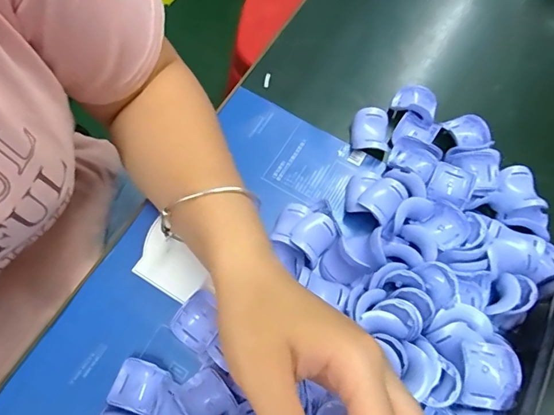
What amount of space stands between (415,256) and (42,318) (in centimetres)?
31.4

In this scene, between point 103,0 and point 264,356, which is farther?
point 103,0

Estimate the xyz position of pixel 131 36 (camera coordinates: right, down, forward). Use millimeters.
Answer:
(-91, -108, 271)

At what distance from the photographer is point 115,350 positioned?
12.27 inches

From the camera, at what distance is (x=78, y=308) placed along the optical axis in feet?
1.05

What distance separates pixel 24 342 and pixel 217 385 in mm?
196

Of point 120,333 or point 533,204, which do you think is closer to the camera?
point 120,333

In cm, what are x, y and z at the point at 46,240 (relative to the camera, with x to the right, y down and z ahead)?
(-19.1, 2.7, 35.3)

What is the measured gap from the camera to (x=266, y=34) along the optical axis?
771 millimetres

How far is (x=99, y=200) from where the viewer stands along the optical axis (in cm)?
42.2

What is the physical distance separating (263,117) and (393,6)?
0.18 meters

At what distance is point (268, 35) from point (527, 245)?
1.911 ft

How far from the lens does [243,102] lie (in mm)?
389

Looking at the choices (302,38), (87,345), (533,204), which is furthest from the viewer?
(302,38)

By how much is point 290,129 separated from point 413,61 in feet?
0.45

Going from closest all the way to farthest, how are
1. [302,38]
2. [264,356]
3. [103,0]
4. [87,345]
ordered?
[264,356] → [103,0] → [87,345] → [302,38]

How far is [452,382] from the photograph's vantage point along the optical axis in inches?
10.83

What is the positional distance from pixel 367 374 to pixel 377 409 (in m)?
0.01

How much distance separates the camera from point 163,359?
0.986ft

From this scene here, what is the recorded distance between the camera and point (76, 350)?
0.31 metres

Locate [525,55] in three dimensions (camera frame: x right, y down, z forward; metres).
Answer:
(0.284, -0.175, 0.528)

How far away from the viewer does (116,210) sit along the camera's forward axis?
454mm

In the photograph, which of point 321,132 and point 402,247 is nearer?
point 402,247
